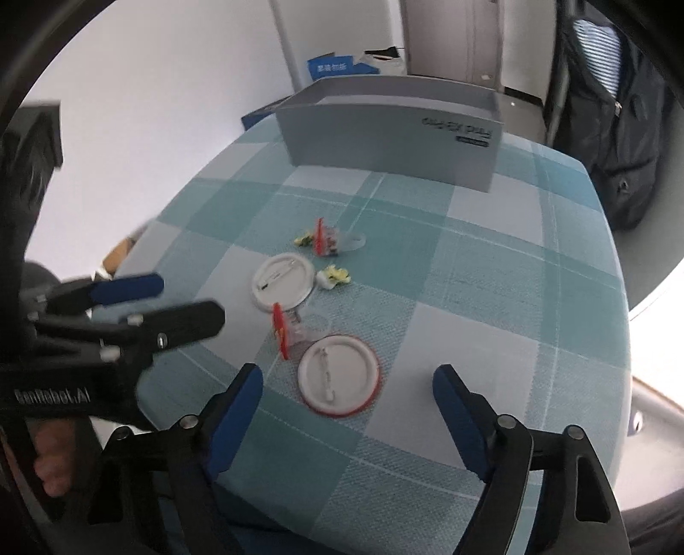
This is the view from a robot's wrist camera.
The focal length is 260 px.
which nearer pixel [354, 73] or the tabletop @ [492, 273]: the tabletop @ [492, 273]
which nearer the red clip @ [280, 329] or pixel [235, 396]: pixel [235, 396]
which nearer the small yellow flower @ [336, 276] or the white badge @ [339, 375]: the white badge
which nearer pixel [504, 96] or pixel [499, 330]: pixel [499, 330]
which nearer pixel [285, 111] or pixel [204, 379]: pixel [204, 379]
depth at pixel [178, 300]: 7 inches
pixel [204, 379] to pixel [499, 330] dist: 7 inches
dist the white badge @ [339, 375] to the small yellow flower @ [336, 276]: 2 inches
